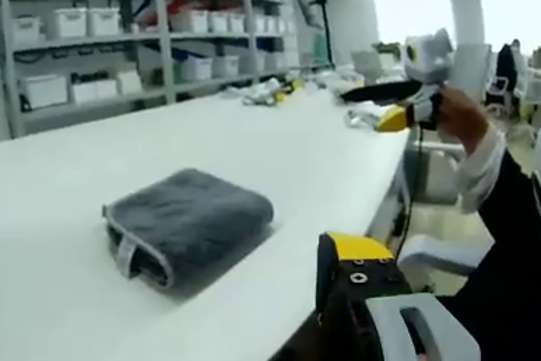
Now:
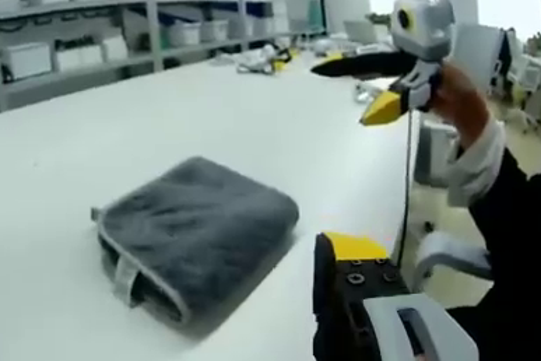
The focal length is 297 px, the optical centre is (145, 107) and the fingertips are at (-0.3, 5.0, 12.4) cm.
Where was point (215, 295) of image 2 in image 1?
[197, 262]
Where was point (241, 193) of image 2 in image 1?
[223, 193]
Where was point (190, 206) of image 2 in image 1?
[181, 201]
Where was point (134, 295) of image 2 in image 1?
[133, 268]
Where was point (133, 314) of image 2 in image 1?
[131, 282]
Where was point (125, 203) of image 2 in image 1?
[129, 200]
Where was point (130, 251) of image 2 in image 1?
[131, 231]
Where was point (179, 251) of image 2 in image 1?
[169, 229]
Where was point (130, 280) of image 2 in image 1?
[130, 253]
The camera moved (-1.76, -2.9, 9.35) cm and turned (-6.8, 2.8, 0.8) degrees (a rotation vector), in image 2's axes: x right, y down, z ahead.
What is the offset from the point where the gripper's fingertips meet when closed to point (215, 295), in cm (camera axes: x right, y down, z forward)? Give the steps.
In image 1: (197, 262)
Lens distortion: too large to triangulate
Depth ≈ 21.1 cm
Right of the camera ≈ 6.0 cm
Down from the camera ≈ 16.0 cm
From the fingertips = (right, down, depth) − fingertips = (6.0, 16.0, 21.1) − (-0.3, 5.0, 12.4) = (6.3, 11.0, 8.7) cm
Between the fingers? no
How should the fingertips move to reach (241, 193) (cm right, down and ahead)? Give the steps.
In image 1: (223, 193)
Lens distortion: small
Without the rotation = (223, 193) rotated by (6.8, -2.8, -0.8) degrees = (207, 154)
Disparity in y = 154 − 193 = -39 px
Pixels from centre = 154 − 107 = 47 px
Depth = (focal length × move down − pixels from centre × move ahead) / disparity = (297 × (-2.9) − 47 × 9.35) / (-39) = (-861.3 − 439.45) / (-39) = -1300.75 / (-39) = 33.4 cm
Right of the camera ≈ 11.5 cm
Down from the camera ≈ 10.4 cm
From the fingertips = (right, down, depth) − fingertips = (11.5, 10.4, 33.4) − (-0.3, 5.0, 12.4) = (11.8, 5.4, 21.0) cm
Between the fingers? no
